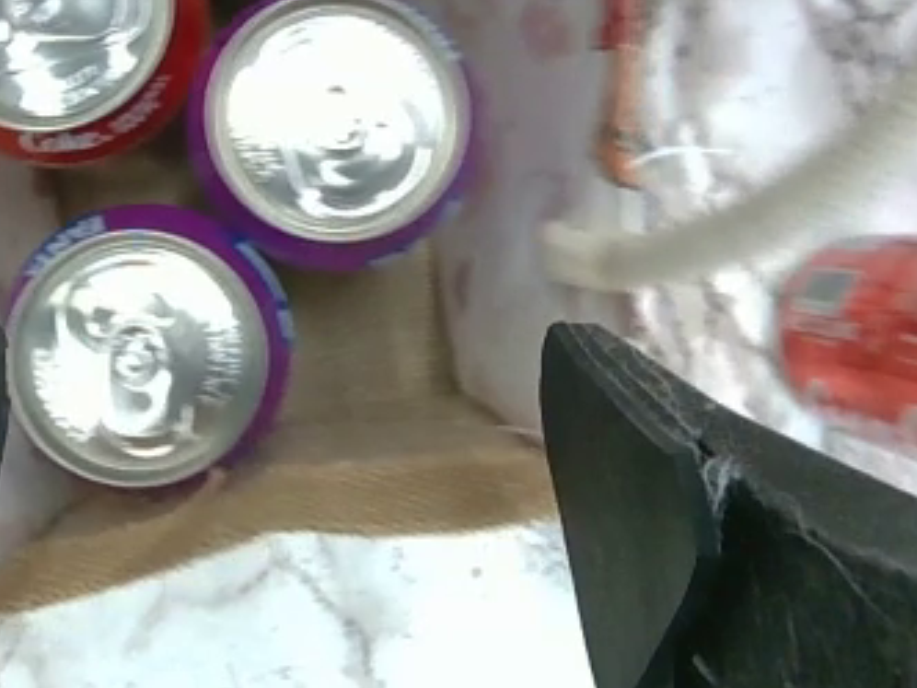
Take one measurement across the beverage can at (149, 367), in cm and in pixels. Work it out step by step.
Actual span ≈ 6.0 cm
Edge pixels: (149, 205), (149, 487)
Span in the image = 487 - 205 = 282 px
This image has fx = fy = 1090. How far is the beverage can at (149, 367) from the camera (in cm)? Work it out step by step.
Distance = focal length × actual span / span in the image = 1090 × 6.0 / 282 = 23.2 cm
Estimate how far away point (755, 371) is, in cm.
34.7
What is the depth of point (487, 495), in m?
0.200
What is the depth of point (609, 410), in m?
0.117
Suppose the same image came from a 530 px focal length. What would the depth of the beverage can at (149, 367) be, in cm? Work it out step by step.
Distance = focal length × actual span / span in the image = 530 × 6.0 / 282 = 11.3 cm
